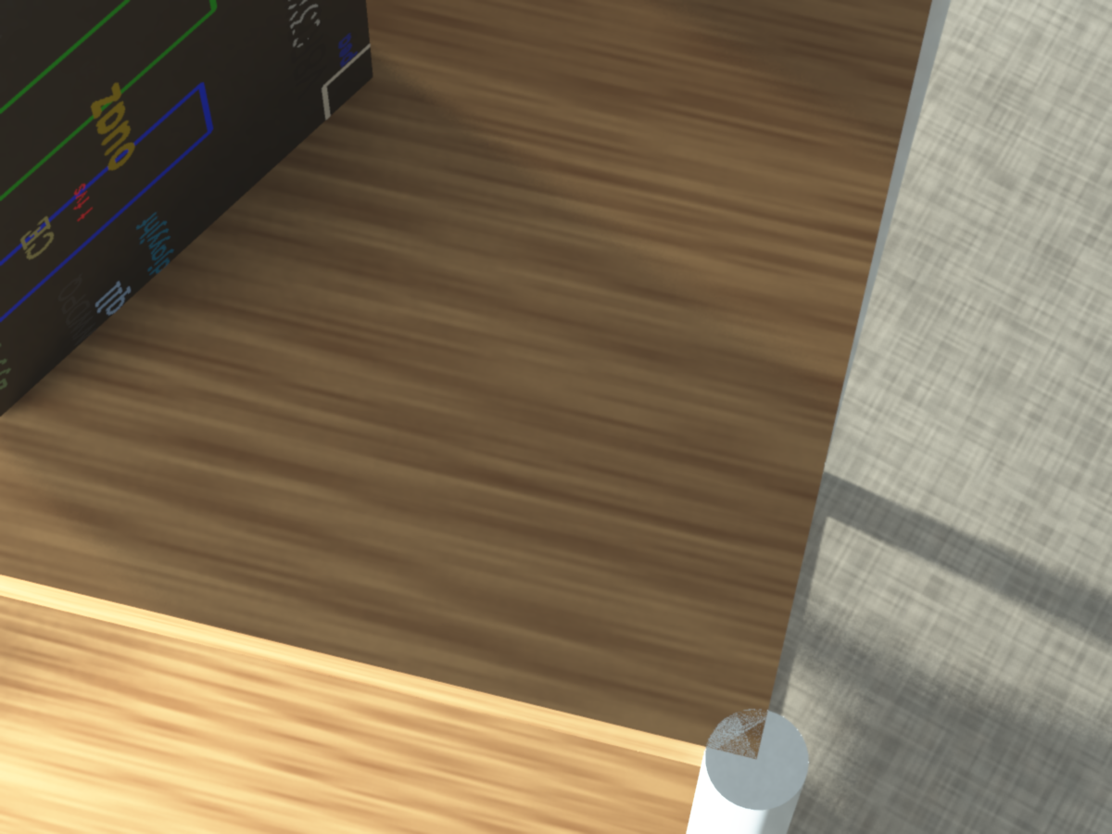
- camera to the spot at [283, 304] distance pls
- Maybe 54.2 centimetres.
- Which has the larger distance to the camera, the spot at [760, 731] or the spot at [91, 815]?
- That would be the spot at [91, 815].
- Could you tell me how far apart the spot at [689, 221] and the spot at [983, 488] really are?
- Roughly 73.2 centimetres in a straight line.
